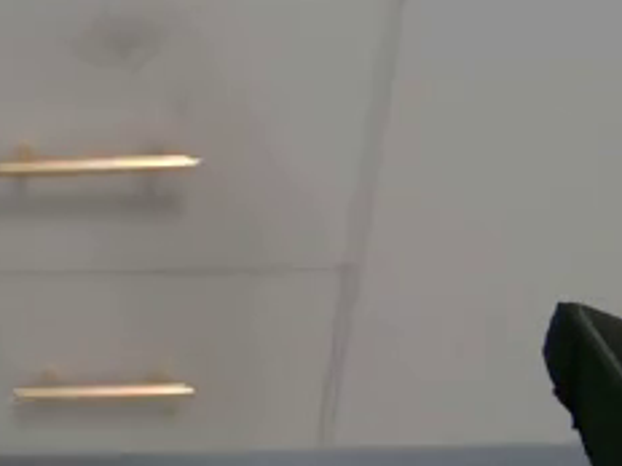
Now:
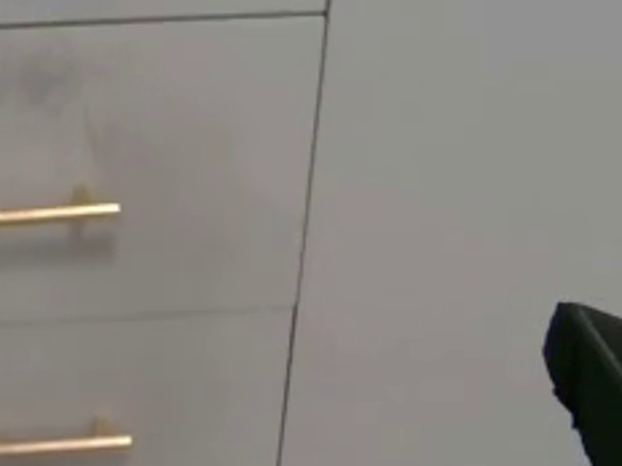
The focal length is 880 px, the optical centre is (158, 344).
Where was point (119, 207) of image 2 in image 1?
[192, 160]
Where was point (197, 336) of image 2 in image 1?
[255, 293]
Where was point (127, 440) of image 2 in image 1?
[187, 390]
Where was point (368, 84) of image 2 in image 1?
[433, 52]
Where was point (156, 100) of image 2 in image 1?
[233, 60]
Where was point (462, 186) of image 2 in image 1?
[517, 156]
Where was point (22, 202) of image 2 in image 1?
[102, 153]
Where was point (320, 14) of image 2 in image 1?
out of view
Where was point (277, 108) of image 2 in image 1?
[346, 72]
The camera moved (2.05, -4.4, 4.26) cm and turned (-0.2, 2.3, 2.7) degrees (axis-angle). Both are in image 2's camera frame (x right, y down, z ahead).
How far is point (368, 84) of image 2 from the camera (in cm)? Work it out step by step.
Match in image 1: (433, 52)
Lens distortion: small
Without the rotation = (433, 52) rotated by (0.2, -2.3, -2.7) degrees = (381, 40)
Shift in y = 40 - 84 = -44 px
Pixels from centre = 40 - 344 = -304 px
Depth = (focal length · move down - pixels from centre · move ahead) / shift = (880 · (-4.4) - (-304) · 4.26) / (-44) = (-3872 - (-1295.04)) / (-44) = -2576.96 / (-44) = 58.6 cm
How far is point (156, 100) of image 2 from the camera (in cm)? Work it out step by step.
Match in image 1: (233, 60)
Lens distortion: small
Without the rotation = (233, 60) rotated by (0.2, -2.3, -2.7) degrees = (184, 55)
Shift in y = 55 - 100 = -45 px
Pixels from centre = 55 - 344 = -289 px
Depth = (focal length · move down - pixels from centre · move ahead) / shift = (880 · (-4.4) - (-289) · 4.26) / (-45) = (-3872 - (-1231.14)) / (-45) = -2640.86 / (-45) = 58.7 cm
